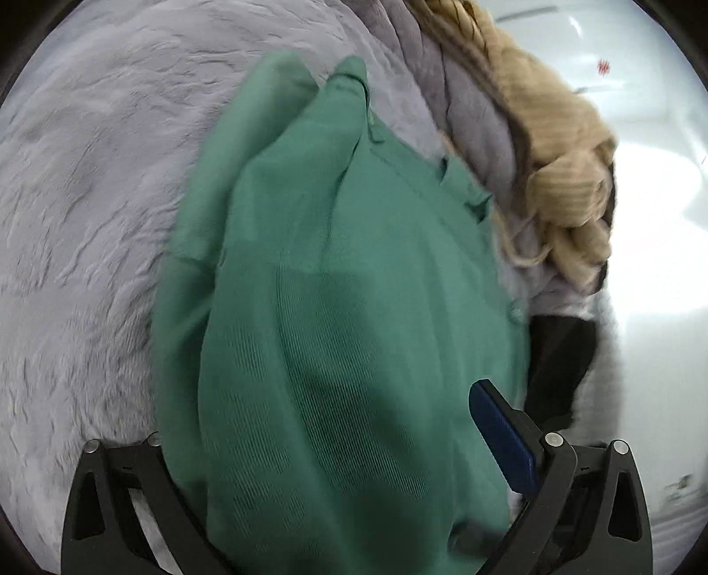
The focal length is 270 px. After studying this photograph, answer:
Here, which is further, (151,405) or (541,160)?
(541,160)

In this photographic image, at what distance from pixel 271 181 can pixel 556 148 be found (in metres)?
0.471

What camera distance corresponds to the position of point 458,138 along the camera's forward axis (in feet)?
1.094

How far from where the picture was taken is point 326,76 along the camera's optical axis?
0.154 m

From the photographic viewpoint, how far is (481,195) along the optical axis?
32.6cm

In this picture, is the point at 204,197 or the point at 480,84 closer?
the point at 204,197

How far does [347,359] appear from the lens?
0.106 meters

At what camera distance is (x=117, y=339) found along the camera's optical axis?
0.219 feet

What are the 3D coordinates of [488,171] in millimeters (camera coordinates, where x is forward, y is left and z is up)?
(356, -208, 198)

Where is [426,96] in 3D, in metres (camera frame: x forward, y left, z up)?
(0.303, -0.103, 0.287)

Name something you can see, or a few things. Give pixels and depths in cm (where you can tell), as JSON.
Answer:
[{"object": "green knit garment", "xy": [336, 309], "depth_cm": 11.0}, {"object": "tan ribbed knit garment", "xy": [562, 177], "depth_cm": 32.0}, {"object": "pale lilac plush blanket", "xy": [88, 199]}]

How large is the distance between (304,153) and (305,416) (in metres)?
0.108

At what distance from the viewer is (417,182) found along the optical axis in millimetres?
202

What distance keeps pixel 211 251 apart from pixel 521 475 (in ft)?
0.413

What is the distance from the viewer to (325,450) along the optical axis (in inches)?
3.72

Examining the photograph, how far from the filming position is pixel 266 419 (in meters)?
0.073

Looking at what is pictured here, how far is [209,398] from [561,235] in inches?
27.55

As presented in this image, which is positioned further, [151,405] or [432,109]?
[432,109]
